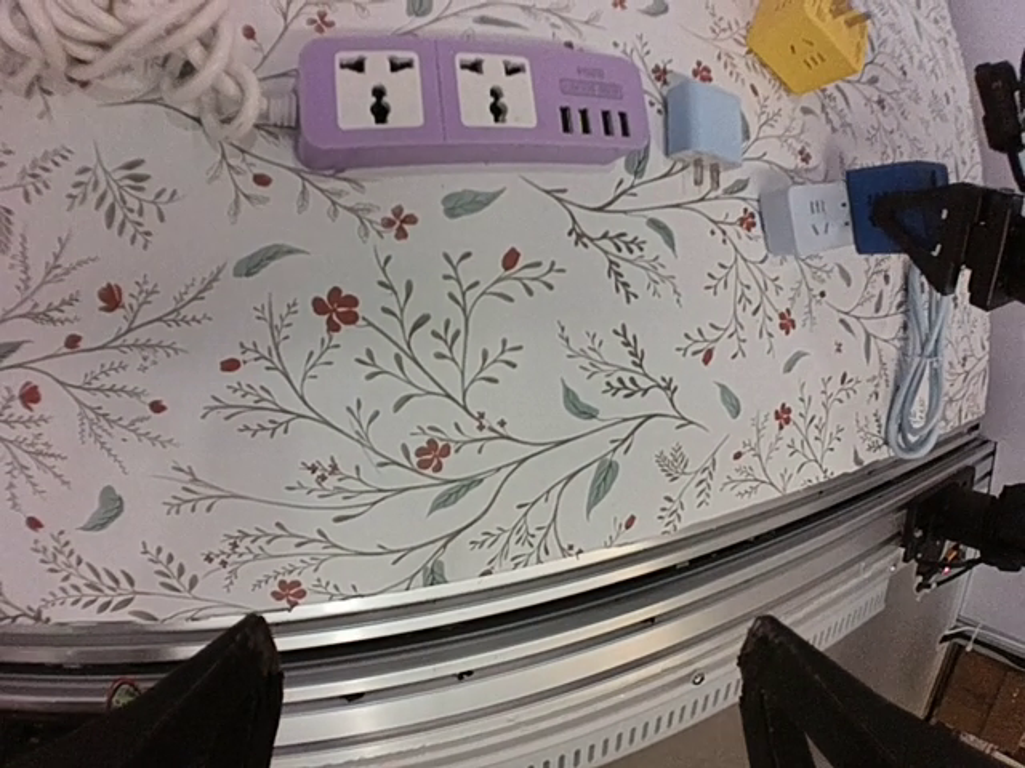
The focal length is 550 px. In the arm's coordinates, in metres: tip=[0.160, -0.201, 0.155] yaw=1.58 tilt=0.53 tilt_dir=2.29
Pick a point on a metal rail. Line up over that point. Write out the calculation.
Metal rail: pixel (561, 600)
Spot straight below the gripper: (368, 465)
Error right in the picture: about 0.102 m
Error up in the picture: about -0.092 m
Picture right, in the arm's axes = (cos(yaw), sin(yaw)) = (cos(1.58), sin(1.58)) = (-0.009, 1.000)
Picture up, in the arm's axes = (-sin(yaw), cos(yaw)) = (-1.000, -0.009)
Move = error right * picture right + error up * picture up = 0.102 * (-0.009, 1.000) + (-0.092) * (-1.000, -0.009) = (0.091, 0.103) m
Goal = tip + move = (0.160, -0.201) + (0.091, 0.103) = (0.251, -0.098) m
Distance to move = sqrt(0.091^2 + 0.103^2) = 0.137 m
Lined up to begin with (within 0.02 m)? 0.137 >= 0.02, so no
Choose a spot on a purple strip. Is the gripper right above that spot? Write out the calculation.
Purple strip: pixel (473, 104)
Spot straight below the gripper: (368, 465)
Error right in the picture: about 0.037 m
Error up in the picture: about 0.152 m
Picture right, in the arm's axes = (cos(yaw), sin(yaw)) = (cos(1.58), sin(1.58)) = (-0.009, 1.000)
Picture up, in the arm's axes = (-sin(yaw), cos(yaw)) = (-1.000, -0.009)
Move = error right * picture right + error up * picture up = 0.037 * (-0.009, 1.000) + 0.152 * (-1.000, -0.009) = (-0.152, 0.036) m
Goal = tip + move = (0.160, -0.201) + (-0.152, 0.036) = (0.008, -0.165) m
Distance to move = sqrt((-0.152)^2 + 0.036^2) = 0.156 m
Lined up (within 0.02 m)? 0.156 >= 0.02, so no
